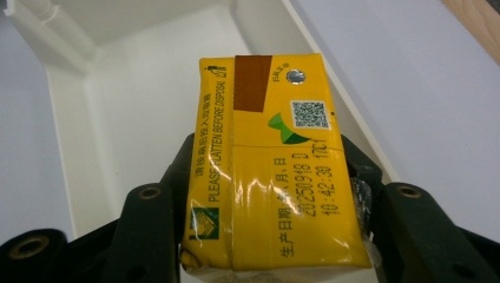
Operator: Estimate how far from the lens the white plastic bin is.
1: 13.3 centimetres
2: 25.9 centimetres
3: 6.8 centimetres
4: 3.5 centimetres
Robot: 2
